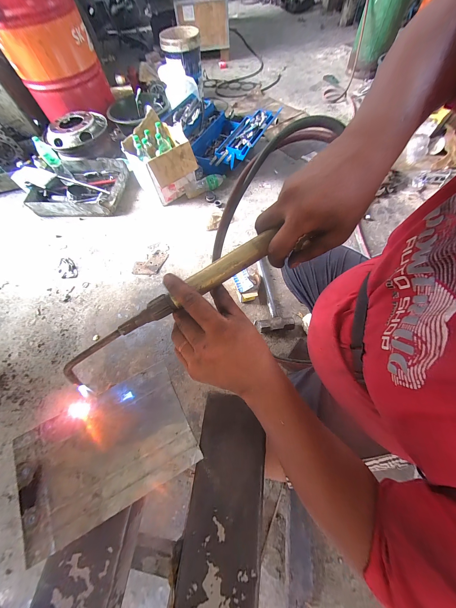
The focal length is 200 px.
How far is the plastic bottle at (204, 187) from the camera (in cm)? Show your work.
Opposite edges: (185, 194), (224, 178)
Actual size ~ 26.0 cm
Size in pixels = sqrt((224 - 185)**2 + (194 - 178)**2) = 42 px
Depth = focal length * actual size / size in pixels = 200 * 26.0 / 42 = 123.8 cm
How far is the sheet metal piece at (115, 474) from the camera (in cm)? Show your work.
Opposite edges: (20, 508), (184, 412)
Actual size ~ 29.1 cm
Size in pixels = sqrt((184 - 20)**2 + (508 - 412)**2) = 190 px
Depth = focal length * actual size / size in pixels = 200 * 29.1 / 190 = 30.6 cm
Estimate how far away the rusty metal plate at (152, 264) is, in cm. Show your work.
Opposite edges: (132, 274), (167, 252)
Actual size ~ 21.8 cm
Size in pixels = sqrt((167 - 132)**2 + (274 - 252)**2) = 41 px
Depth = focal length * actual size / size in pixels = 200 * 21.8 / 41 = 106.3 cm
